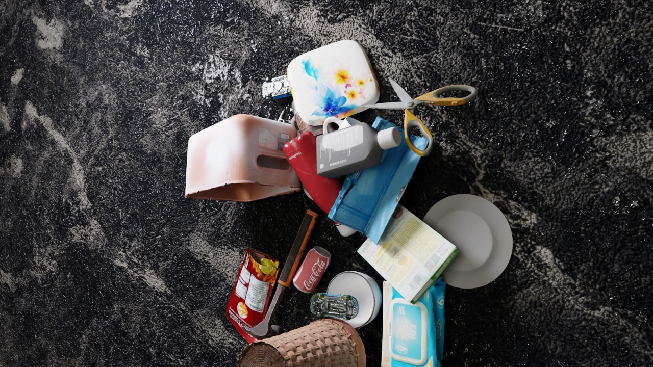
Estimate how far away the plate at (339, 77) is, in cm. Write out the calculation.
Endpoints: (292, 96), (372, 69)
Real size ≈ 18.7 cm
Size in pixels = √((372 - 292)² + (96 - 69)²) = 84 px
Focal length ≈ 470 px
Depth = focal length × real size / size in pixels = 470 × 18.7 / 84 = 104.6 cm
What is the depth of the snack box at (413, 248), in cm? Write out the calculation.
Endpoints: (367, 238), (425, 291)
Real size ≈ 15.0 cm
Size in pixels = √((425 - 367)² + (291 - 238)²) = 79 px
Depth = focal length × real size / size in pixels = 470 × 15.0 / 79 = 89.2 cm
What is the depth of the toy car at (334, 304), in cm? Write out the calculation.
Endpoints: (310, 304), (358, 308)
Real size ≈ 9.7 cm
Size in pixels = √((358 - 310)² + (308 - 304)²) = 48 px
Depth = focal length × real size / size in pixels = 470 × 9.7 / 48 = 95.0 cm
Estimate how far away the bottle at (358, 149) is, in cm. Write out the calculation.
Endpoints: (316, 156), (399, 131)
Real size ≈ 16.7 cm
Size in pixels = √((399 - 316)² + (156 - 131)²) = 87 px
Depth = focal length × real size / size in pixels = 470 × 16.7 / 87 = 90.2 cm
